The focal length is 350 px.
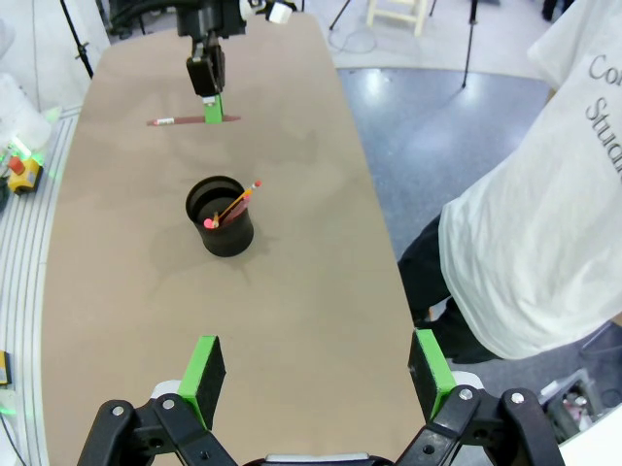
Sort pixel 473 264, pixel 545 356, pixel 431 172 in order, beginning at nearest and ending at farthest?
pixel 473 264 → pixel 545 356 → pixel 431 172

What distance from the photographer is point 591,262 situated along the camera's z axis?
0.336 metres

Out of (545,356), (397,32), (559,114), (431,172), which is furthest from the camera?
(397,32)

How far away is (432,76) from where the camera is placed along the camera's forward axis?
7.011ft

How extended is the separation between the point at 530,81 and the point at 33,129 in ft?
10.218

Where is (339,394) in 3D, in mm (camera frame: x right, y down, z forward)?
(38, 210, 449)

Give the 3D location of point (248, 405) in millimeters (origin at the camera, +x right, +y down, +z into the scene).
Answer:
(-86, 223, 437)

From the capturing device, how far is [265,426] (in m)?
0.426

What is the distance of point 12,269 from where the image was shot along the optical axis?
0.630 m

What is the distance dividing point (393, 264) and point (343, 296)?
9.4 cm

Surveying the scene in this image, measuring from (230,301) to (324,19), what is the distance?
2603 millimetres

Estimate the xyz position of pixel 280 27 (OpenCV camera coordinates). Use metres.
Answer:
(-0.081, -0.553, 0.798)

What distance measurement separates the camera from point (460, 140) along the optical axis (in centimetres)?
189.7

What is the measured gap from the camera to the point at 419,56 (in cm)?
223.0

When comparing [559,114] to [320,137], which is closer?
[559,114]

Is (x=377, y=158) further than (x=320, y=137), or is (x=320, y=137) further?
(x=377, y=158)

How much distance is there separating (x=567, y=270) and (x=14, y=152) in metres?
1.253

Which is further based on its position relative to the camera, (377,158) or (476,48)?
(476,48)

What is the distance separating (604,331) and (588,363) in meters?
0.234

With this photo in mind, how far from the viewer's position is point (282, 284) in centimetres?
51.3

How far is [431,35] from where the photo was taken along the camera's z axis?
238.4 centimetres

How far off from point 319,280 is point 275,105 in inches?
14.62

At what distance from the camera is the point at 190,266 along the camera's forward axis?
1.702 feet
